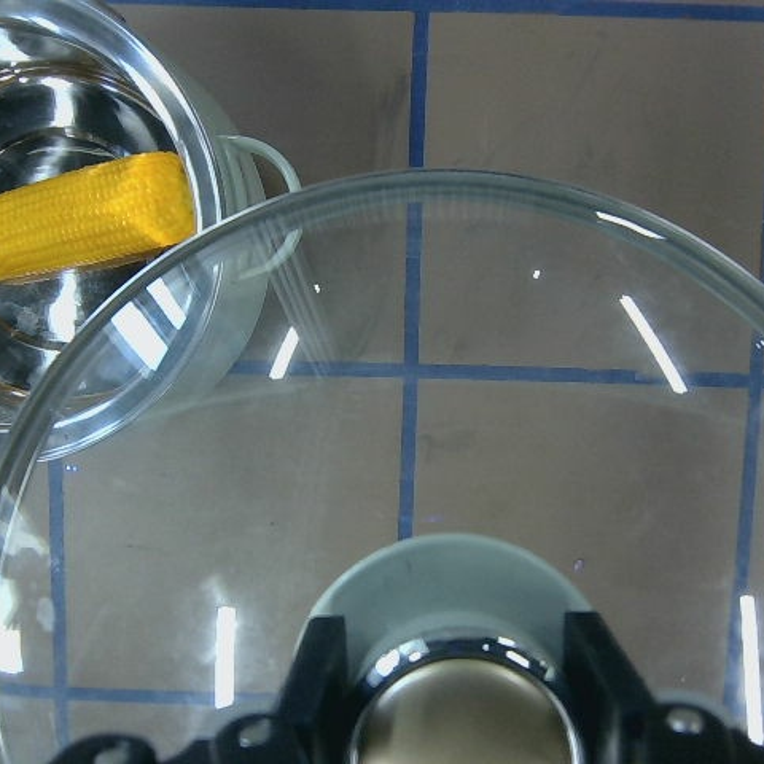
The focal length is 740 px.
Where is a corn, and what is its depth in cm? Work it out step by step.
Pixel: (126, 207)
Endpoints: (28, 184), (50, 272)
Apparent size = sqrt((50 - 28)^2 + (272 - 184)^2) = 91 px
Real size ≈ 4.8 cm
Depth = focal length * real size / apparent size = 740 * 4.8 / 91 = 39.0 cm
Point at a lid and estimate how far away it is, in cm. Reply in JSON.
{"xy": [511, 358], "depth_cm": 48.2}
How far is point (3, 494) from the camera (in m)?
0.20
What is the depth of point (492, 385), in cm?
48.7
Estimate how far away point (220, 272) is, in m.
0.21
